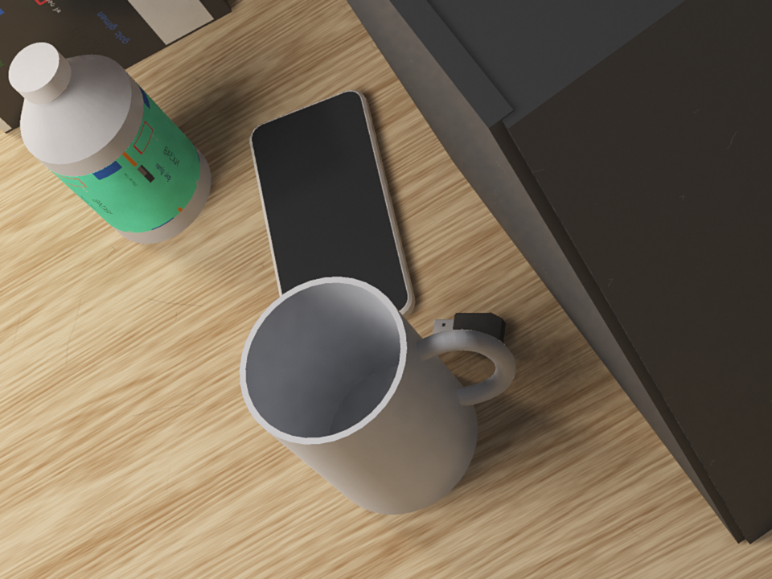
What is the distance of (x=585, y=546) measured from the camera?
84.6 centimetres

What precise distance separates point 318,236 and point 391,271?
52mm

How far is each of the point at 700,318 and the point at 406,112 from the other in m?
0.405

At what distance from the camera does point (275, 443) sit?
36.59 inches

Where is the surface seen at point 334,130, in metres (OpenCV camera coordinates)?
(-0.029, -0.092, 0.990)

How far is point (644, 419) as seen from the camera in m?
0.862

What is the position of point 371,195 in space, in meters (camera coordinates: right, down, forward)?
(-0.008, -0.053, 0.963)

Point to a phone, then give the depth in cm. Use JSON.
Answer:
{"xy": [330, 199], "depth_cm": 97.2}

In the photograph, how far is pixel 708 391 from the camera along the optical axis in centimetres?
66.3

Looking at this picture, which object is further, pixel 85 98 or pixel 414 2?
pixel 85 98

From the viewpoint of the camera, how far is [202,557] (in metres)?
0.916

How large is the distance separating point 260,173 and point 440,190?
0.110 m

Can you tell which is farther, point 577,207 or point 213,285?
point 213,285

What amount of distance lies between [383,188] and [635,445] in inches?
8.36

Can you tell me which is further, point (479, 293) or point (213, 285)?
point (213, 285)

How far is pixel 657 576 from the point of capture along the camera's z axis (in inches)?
32.56

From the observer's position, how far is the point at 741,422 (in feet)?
2.304

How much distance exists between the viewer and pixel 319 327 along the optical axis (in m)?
0.863
